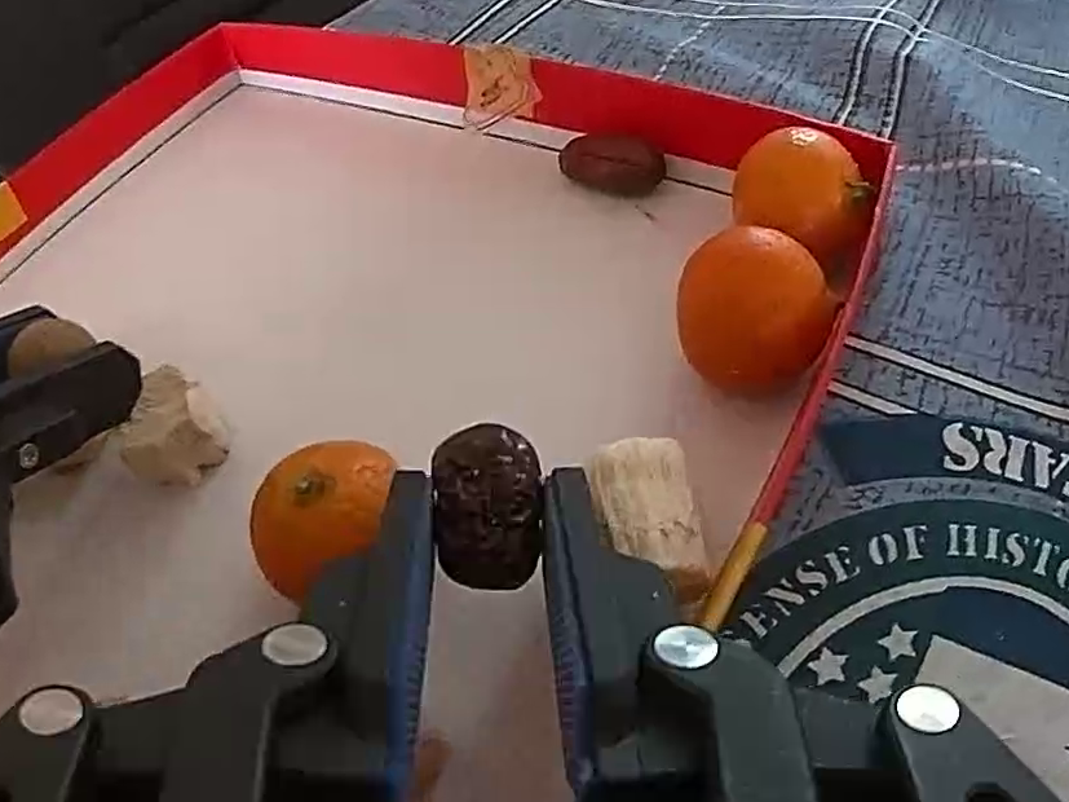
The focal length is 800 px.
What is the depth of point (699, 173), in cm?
21.2
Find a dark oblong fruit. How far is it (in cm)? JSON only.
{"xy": [486, 468], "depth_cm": 11.8}
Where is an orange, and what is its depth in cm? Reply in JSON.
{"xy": [759, 304], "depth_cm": 14.8}
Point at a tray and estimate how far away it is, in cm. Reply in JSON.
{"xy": [343, 229], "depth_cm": 23.2}
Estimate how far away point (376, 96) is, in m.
0.28
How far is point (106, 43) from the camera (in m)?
0.83
